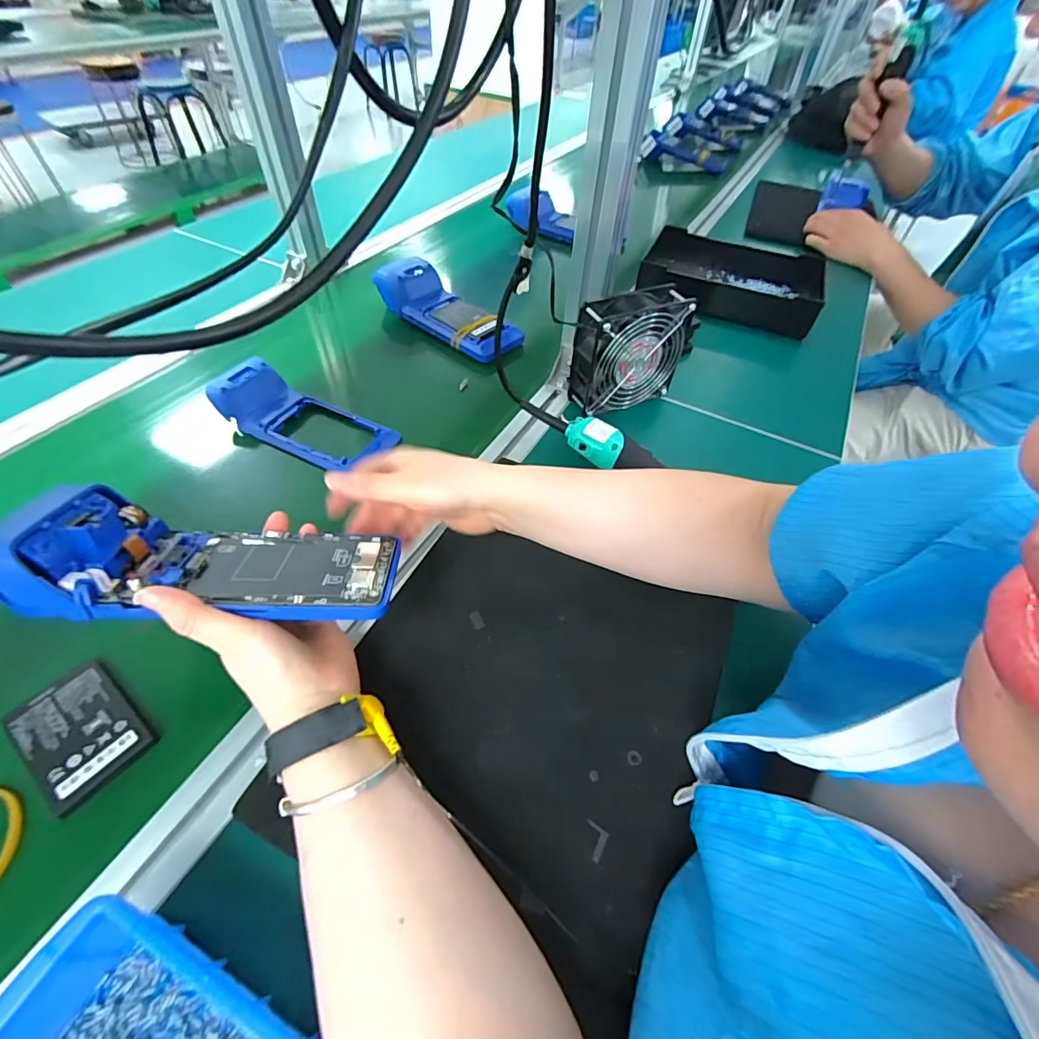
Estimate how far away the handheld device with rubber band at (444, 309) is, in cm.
64.7
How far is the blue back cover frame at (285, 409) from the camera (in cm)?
51.8
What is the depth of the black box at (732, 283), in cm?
73.1
